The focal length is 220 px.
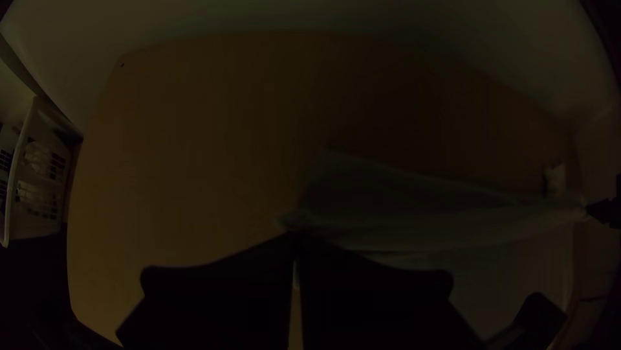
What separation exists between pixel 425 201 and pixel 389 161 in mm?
48

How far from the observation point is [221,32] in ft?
0.824

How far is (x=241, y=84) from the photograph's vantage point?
0.689 feet

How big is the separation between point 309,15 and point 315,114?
158 mm

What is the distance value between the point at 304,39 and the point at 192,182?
0.204 metres

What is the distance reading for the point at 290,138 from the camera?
7.64 inches

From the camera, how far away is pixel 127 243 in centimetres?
16.0

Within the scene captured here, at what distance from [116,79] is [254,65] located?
8.23 inches

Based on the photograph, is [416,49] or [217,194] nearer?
[217,194]

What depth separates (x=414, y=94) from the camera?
217mm

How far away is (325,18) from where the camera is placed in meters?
0.240

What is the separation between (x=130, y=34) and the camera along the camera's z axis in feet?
0.724

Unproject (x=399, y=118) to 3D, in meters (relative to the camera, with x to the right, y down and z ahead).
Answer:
(0.105, -0.060, 0.206)

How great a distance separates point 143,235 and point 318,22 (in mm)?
321

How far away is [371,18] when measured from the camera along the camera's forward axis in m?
0.232

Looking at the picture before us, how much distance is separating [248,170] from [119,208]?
13.9 centimetres

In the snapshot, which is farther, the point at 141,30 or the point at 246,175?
the point at 141,30

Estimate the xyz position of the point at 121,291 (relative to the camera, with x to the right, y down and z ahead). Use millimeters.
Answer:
(-170, 111, 145)

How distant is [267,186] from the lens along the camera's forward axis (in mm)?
181

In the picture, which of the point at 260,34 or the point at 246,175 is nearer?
the point at 246,175

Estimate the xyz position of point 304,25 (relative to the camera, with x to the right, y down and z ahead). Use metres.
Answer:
(0.011, -0.205, 0.252)
